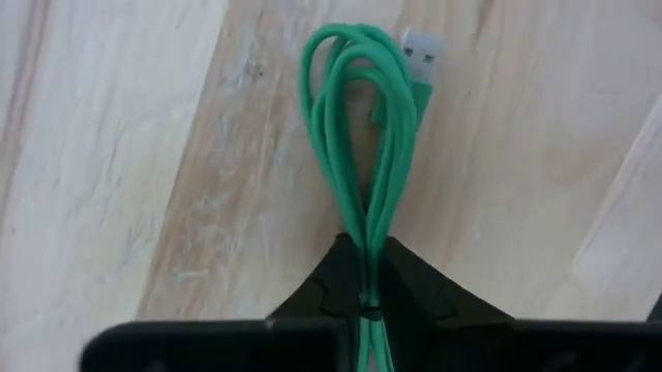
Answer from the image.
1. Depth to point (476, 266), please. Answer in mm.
Close to 102mm.
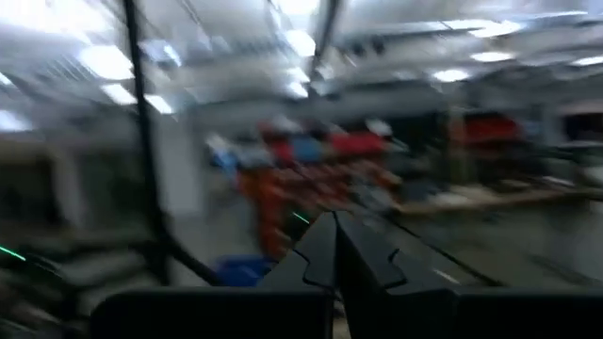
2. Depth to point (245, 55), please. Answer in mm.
Close to 3727mm.
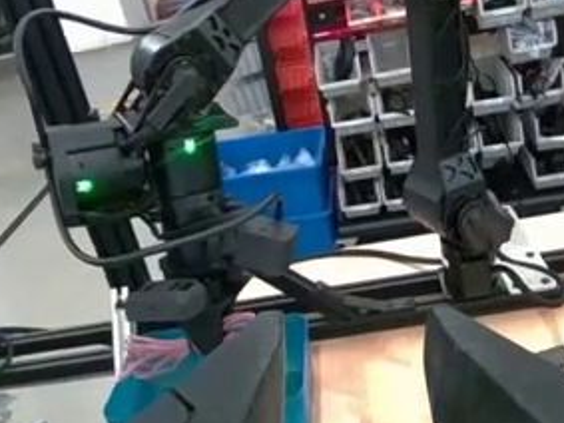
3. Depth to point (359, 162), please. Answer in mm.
Close to 2376mm.
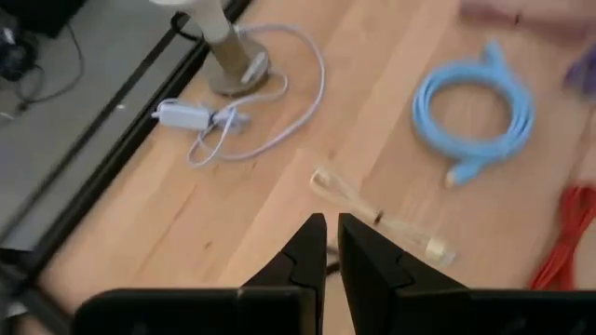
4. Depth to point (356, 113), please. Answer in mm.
Close to 391mm.
